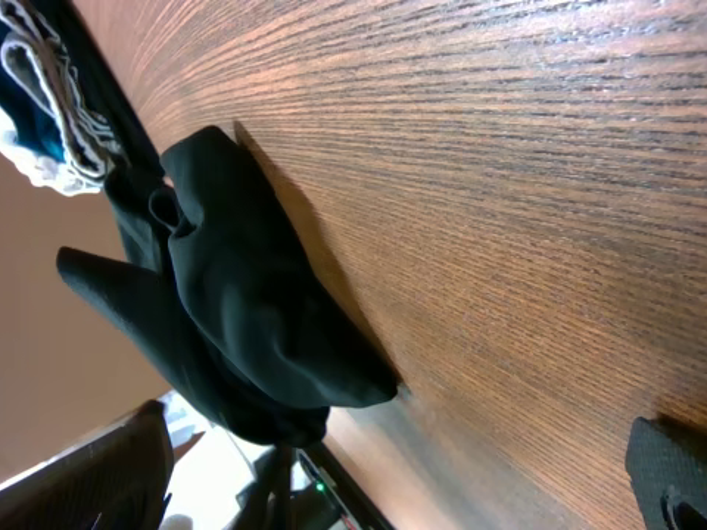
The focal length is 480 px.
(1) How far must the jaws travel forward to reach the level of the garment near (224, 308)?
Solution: 109 mm along the approach axis.
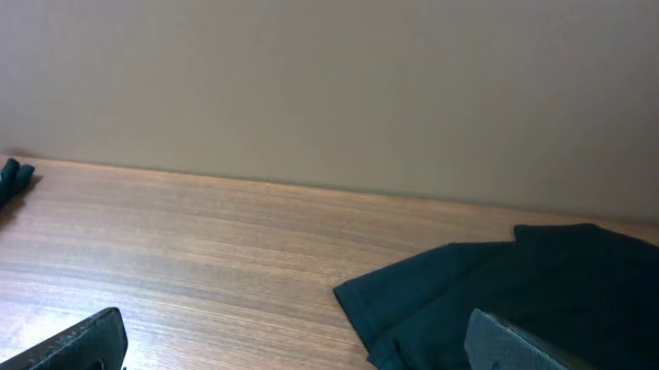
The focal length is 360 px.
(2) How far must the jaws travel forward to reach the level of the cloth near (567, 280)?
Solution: 266 mm along the approach axis.
